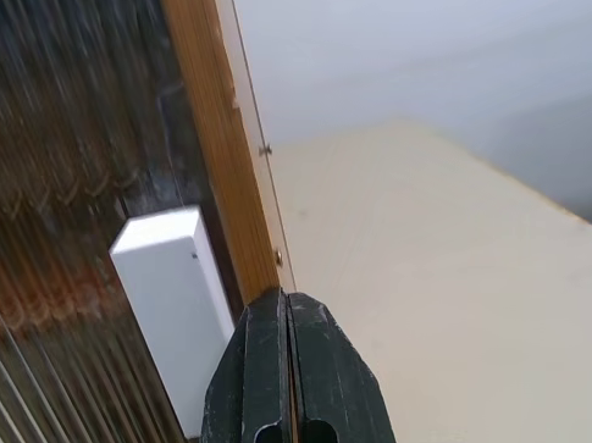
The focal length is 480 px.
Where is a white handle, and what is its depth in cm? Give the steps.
Location: (171, 302)
Edge pixels: (143, 334), (229, 307)
Size in pixels = √((229 − 143)² + (334 − 307)²) = 90 px
Physical size ≈ 2.0 cm
Distance = focal length × physical size ÷ size in pixels = 480 × 2.0 ÷ 90 = 10.7 cm
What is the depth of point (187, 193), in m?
0.11
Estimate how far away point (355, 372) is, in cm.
7.7
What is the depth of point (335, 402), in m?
0.07
